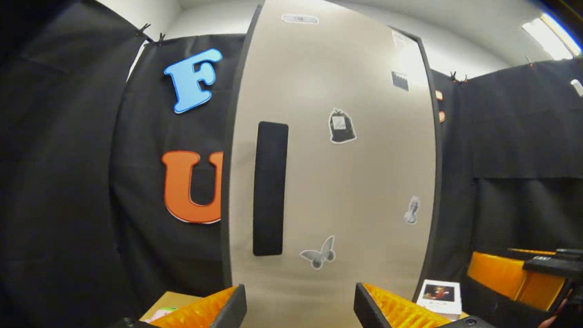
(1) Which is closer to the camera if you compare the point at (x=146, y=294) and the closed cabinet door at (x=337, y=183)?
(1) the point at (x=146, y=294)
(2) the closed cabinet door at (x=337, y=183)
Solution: 2
